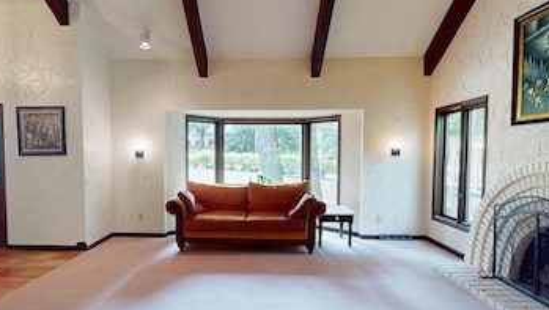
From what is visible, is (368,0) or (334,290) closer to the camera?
(334,290)

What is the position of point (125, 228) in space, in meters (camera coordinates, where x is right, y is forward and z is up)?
(-2.52, 6.18, -1.24)

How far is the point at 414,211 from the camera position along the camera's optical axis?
6.23 metres

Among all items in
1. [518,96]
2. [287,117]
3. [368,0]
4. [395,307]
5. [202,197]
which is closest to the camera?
[395,307]

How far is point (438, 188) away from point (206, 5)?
433 centimetres

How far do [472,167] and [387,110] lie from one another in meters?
1.53

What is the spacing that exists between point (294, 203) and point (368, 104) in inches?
77.0

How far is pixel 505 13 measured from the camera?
14.4ft

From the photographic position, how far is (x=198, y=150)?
7.04 m

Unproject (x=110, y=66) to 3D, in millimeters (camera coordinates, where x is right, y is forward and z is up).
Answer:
(-2692, 6119, 1428)

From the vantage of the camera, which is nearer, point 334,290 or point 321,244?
point 334,290

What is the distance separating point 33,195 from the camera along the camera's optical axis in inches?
204

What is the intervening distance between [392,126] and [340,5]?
2099 mm

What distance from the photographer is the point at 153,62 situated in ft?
20.1

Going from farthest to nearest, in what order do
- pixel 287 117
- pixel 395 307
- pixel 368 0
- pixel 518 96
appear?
pixel 287 117 > pixel 368 0 > pixel 518 96 > pixel 395 307

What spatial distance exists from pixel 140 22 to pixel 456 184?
199 inches

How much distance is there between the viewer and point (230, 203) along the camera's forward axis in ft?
19.6

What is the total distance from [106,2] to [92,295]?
3.75m

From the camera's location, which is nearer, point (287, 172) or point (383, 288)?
point (383, 288)

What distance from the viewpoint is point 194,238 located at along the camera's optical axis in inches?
208

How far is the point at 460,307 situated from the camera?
3.49 metres

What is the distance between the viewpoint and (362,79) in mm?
6150

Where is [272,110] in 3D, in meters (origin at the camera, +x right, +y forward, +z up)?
(-0.06, 6.28, 0.71)
